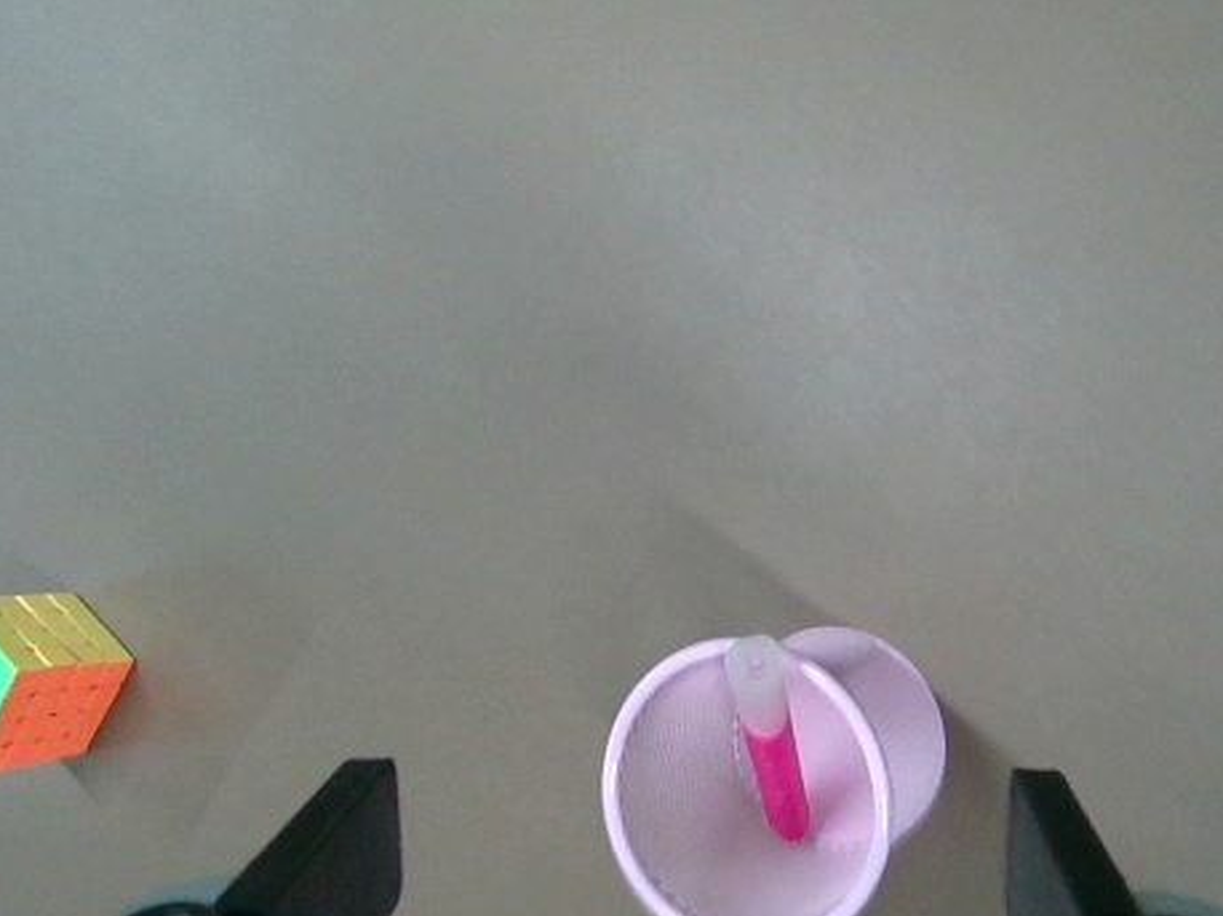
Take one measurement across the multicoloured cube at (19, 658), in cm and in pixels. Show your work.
Actual size ≈ 8.1 cm
Opposite edges: (17, 597), (24, 765)
Apparent size = √((24 - 17)² + (765 - 597)²) = 168 px
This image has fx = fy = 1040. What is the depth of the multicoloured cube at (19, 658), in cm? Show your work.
Distance = focal length · actual size / apparent size = 1040 · 8.1 / 168 = 50.1 cm
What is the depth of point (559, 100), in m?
0.458
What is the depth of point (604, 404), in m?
0.436
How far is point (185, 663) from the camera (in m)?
0.508
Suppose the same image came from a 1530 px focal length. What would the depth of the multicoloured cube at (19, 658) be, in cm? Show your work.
Distance = focal length · actual size / apparent size = 1530 · 8.1 / 168 = 73.8 cm
